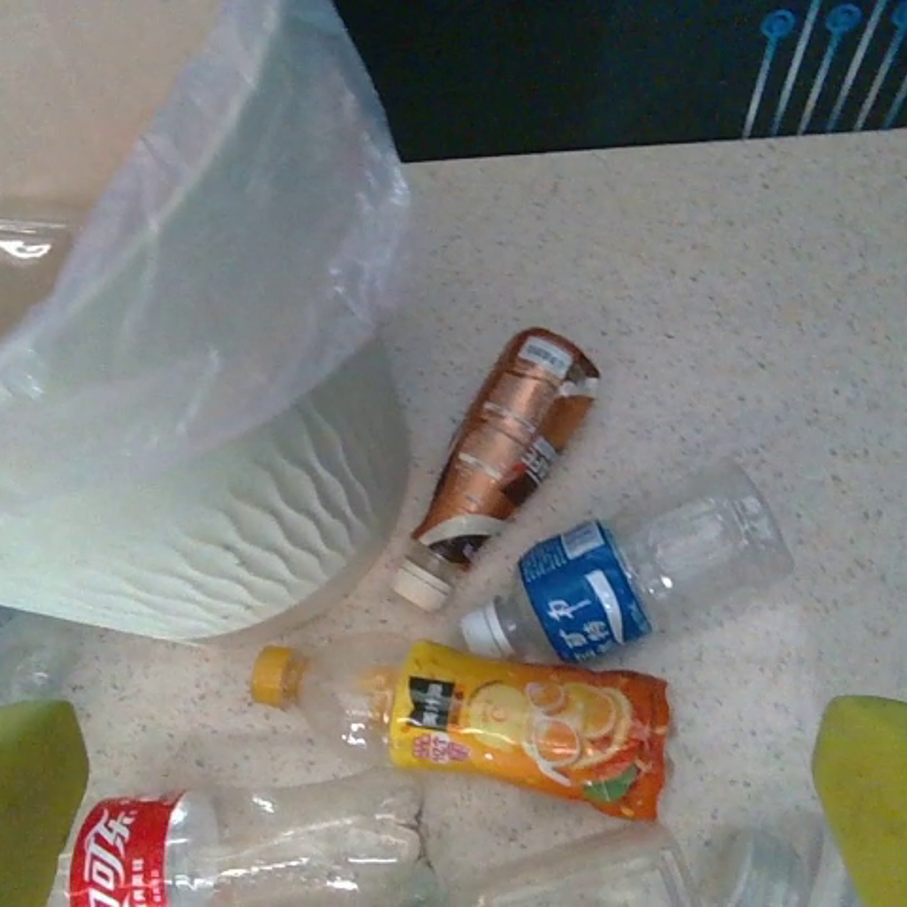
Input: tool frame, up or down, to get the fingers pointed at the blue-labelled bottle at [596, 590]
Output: Down.
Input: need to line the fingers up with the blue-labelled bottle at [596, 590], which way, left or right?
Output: Right.
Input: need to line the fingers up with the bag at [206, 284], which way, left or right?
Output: Left.
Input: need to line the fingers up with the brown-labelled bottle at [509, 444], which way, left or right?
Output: Right.
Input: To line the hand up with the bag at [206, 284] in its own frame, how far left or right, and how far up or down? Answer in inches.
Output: 2.1in left, then 1.4in up.
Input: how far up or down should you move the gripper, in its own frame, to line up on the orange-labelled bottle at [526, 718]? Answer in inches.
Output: 7.0in down.
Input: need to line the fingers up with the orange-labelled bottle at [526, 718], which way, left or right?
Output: Right.
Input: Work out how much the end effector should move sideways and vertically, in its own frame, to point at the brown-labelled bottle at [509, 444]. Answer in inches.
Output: 1.4in right, then 3.7in down.
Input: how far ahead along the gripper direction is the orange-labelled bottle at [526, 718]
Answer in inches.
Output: 7.0in.
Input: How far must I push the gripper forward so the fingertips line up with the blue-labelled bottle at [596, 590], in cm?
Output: 21.8cm.
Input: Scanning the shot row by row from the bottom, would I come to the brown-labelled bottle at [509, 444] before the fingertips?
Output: No.
